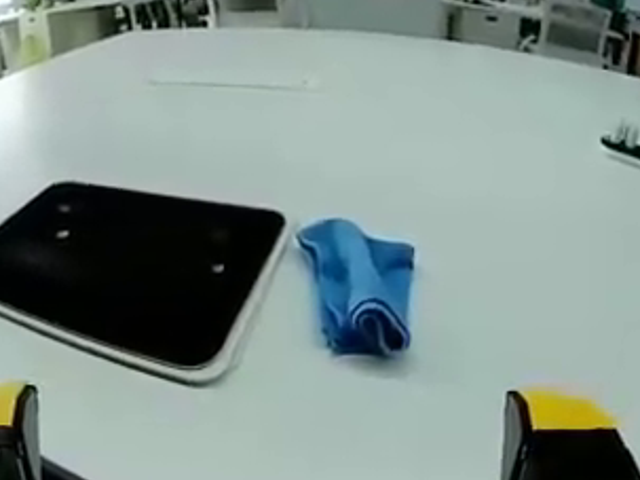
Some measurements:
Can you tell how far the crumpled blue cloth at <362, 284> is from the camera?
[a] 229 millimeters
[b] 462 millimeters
a
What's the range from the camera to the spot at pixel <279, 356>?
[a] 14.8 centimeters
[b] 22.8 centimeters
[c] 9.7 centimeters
b
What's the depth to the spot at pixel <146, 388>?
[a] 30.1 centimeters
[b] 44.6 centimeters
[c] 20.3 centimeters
c
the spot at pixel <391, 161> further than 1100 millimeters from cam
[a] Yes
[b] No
b
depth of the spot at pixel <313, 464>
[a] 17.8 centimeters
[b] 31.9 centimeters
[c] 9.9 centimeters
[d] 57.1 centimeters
a
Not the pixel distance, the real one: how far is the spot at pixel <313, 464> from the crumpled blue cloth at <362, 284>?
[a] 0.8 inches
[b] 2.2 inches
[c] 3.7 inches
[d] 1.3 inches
c
